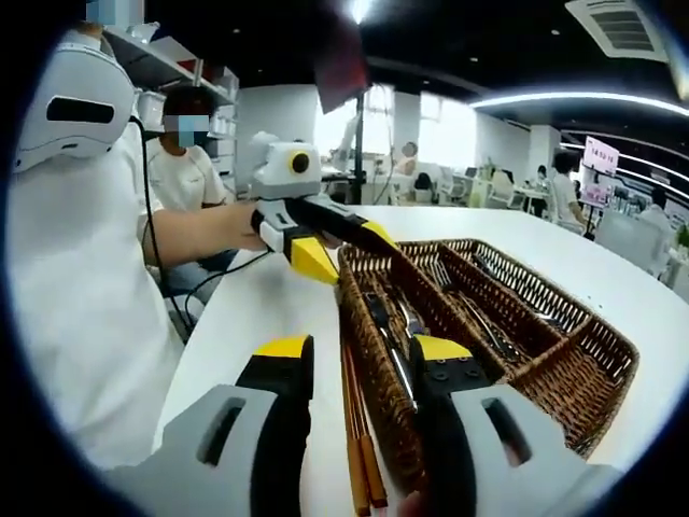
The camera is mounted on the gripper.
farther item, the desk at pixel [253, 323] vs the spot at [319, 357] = the desk at pixel [253, 323]
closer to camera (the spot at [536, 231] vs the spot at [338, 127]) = the spot at [536, 231]
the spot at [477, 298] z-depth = 26.1 cm
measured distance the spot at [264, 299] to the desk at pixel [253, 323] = 4.7 cm
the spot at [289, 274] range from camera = 34.2 cm
